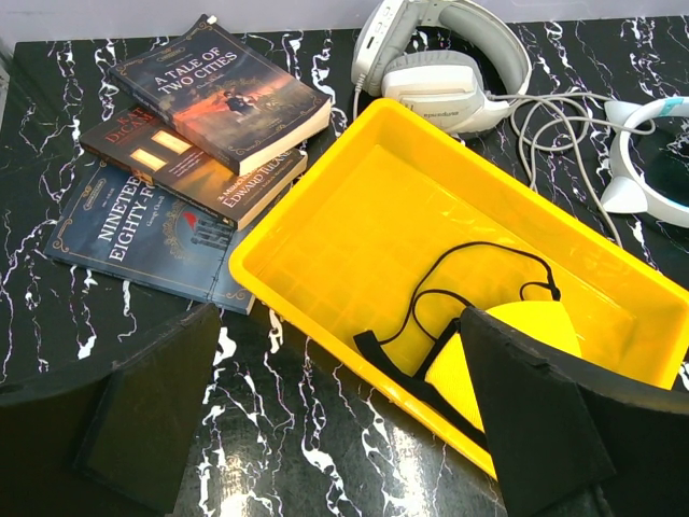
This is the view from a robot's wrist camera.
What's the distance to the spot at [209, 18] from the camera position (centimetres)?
53 centimetres
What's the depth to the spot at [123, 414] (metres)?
0.09 metres
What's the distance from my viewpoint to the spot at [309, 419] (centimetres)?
38 centimetres
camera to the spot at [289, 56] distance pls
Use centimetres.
55 centimetres
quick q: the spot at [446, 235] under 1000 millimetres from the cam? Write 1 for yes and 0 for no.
1
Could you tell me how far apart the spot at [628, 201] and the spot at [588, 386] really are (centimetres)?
50 centimetres
